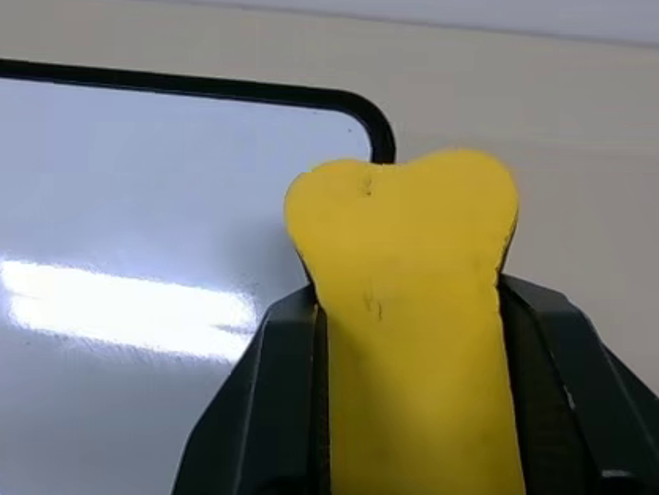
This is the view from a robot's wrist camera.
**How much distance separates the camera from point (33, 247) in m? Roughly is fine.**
0.12 meters

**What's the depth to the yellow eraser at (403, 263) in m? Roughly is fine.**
0.09 meters

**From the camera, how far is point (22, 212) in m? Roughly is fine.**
0.12 meters

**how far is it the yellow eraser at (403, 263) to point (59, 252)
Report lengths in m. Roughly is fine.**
0.07 meters

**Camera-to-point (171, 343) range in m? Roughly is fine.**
0.11 meters

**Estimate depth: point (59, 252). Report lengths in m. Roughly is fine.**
0.12 meters

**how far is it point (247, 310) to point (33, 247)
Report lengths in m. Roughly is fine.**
0.04 meters

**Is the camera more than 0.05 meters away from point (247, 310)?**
yep

